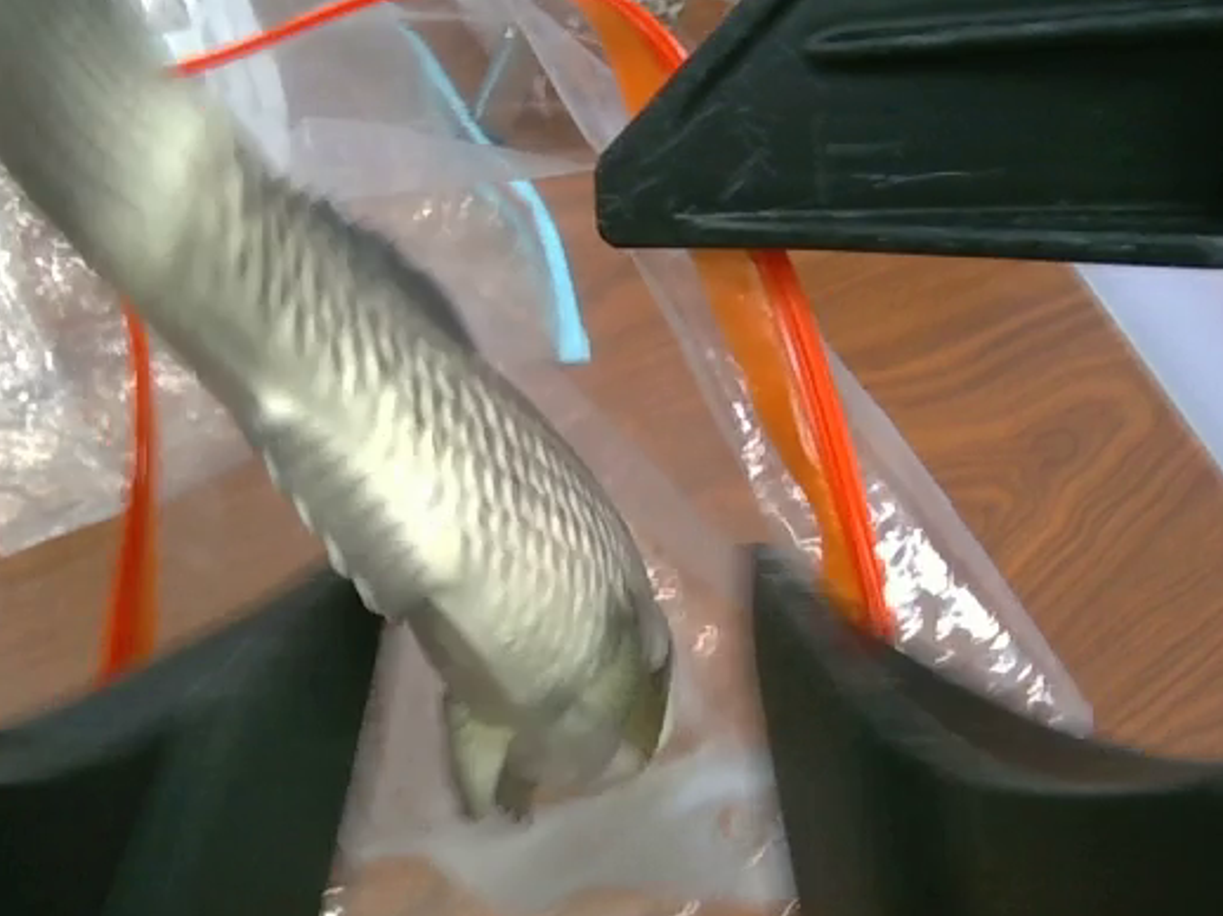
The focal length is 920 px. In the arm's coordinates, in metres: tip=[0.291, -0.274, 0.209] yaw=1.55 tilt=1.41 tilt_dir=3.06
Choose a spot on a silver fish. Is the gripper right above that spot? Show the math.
Silver fish: pixel (319, 385)
Spot straight below the gripper: (362, 781)
Gap right in the picture ≈ -0.044 m
Gap up in the picture ≈ -0.004 m
Picture right, in the arm's axes = (cos(yaw), sin(yaw)) = (cos(1.55), sin(1.55)) = (0.021, 1.000)
Picture up, in the arm's axes = (-sin(yaw), cos(yaw)) = (-1.000, 0.021)
Move = gap right × picture right + gap up × picture up = -0.044 × (0.021, 1.000) + (-0.004) × (-1.000, 0.021) = (0.003, -0.044) m
Goal = tip + move = (0.291, -0.274) + (0.003, -0.044) = (0.294, -0.318) m
Length of the move = √(0.003² + (-0.044)²) = 0.044 m
Lined up (within 0.02 m)? 0.044 ≥ 0.02, so no
